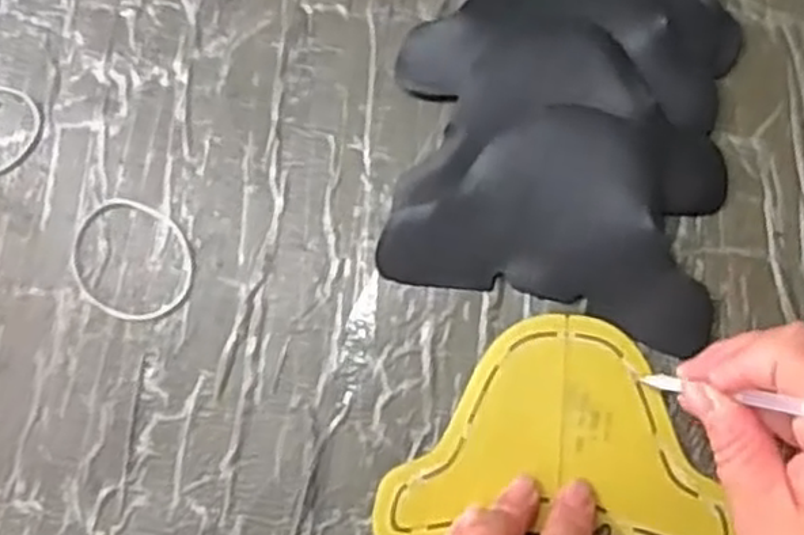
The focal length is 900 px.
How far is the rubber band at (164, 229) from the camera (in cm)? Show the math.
Edge pixels: (69, 260), (196, 260)
Physical size ≈ 5.5 cm
Size in the image = 196 − 69 = 127 px
Depth = focal length × physical size / size in the image = 900 × 5.5 / 127 = 39.0 cm
